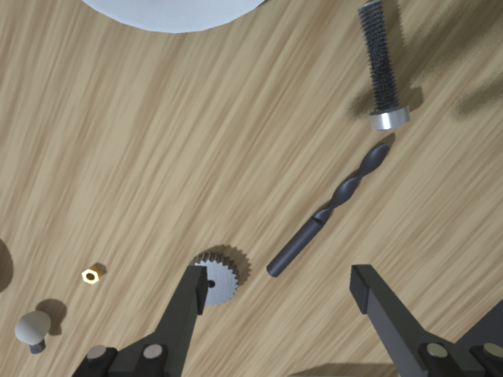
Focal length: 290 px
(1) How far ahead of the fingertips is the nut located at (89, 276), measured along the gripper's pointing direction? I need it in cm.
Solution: 11.8
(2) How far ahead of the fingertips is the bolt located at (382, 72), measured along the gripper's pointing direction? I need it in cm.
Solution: 9.1
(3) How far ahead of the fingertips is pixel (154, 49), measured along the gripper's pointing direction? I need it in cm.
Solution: 11.1
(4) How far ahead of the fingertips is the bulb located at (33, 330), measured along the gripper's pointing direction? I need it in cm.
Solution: 10.0
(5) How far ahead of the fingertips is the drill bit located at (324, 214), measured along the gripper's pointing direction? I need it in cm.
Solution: 10.4
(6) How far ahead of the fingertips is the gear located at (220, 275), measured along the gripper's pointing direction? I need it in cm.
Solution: 10.4
